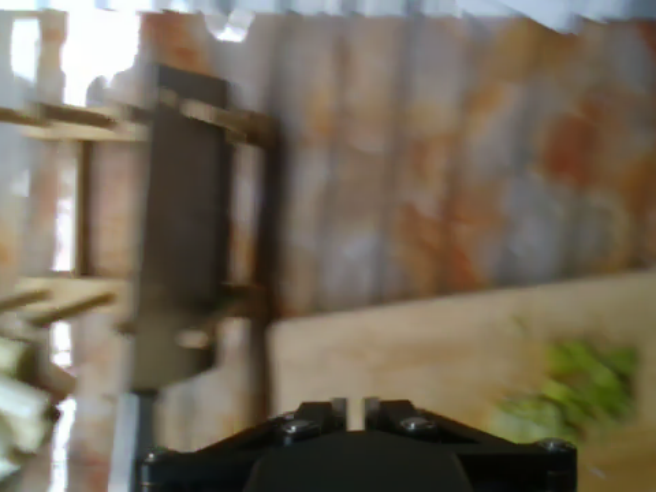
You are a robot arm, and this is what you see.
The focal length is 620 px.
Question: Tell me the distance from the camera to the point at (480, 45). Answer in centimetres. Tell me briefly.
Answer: Maybe 37.5 centimetres.

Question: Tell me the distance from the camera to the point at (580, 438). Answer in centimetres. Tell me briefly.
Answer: Maybe 37.8 centimetres.

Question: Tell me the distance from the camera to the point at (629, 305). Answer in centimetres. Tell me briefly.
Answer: Maybe 36.5 centimetres.

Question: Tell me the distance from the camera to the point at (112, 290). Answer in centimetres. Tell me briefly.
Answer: Maybe 40.9 centimetres.

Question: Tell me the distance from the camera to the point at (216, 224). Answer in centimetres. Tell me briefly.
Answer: Maybe 36.7 centimetres.

